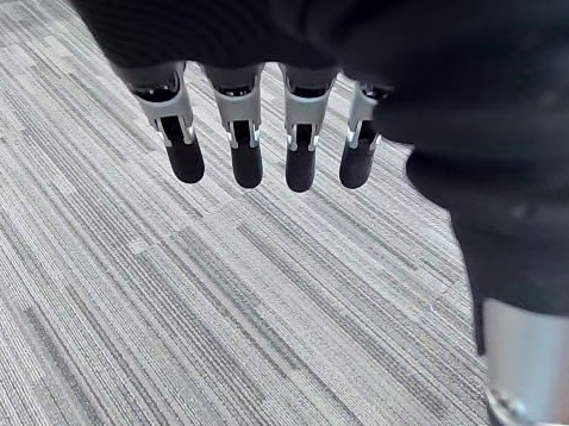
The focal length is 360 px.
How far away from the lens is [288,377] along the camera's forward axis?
582mm

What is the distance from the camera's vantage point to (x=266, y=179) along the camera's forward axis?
89.5 cm

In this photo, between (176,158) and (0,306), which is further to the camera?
(0,306)

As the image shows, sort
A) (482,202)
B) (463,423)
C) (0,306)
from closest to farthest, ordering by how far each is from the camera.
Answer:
(482,202) → (463,423) → (0,306)

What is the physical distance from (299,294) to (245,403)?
0.221 m

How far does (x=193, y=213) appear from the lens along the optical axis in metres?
0.797

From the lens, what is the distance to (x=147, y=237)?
0.741m

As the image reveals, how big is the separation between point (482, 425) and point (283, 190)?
60.3 centimetres

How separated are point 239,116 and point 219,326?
0.567 metres

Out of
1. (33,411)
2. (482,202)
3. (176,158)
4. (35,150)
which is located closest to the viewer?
(482,202)

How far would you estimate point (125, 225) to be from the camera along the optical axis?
2.482 feet

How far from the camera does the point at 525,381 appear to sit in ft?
0.219

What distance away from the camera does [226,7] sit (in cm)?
6.1

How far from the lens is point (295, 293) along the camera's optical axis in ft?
2.270

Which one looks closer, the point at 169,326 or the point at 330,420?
the point at 330,420

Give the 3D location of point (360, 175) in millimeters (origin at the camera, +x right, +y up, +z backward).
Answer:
(31, 15, -150)

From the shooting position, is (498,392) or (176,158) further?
(176,158)

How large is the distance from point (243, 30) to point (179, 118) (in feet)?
0.188

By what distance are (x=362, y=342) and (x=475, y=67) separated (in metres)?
0.651

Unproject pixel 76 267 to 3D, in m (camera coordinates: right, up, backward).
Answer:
(-0.390, -0.103, -0.679)

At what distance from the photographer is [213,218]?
2.609 ft

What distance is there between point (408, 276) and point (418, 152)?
0.737 meters

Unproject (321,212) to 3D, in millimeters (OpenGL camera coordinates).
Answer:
(87, 0, -840)
